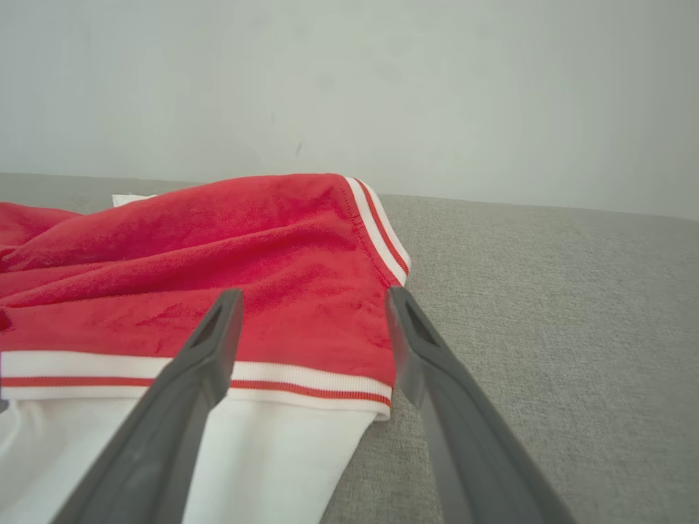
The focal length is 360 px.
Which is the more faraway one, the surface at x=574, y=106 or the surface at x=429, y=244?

surface at x=574, y=106

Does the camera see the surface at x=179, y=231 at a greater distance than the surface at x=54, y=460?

Yep

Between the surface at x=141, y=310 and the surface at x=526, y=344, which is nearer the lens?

surface at x=141, y=310

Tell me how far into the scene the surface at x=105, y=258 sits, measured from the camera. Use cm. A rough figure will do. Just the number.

18

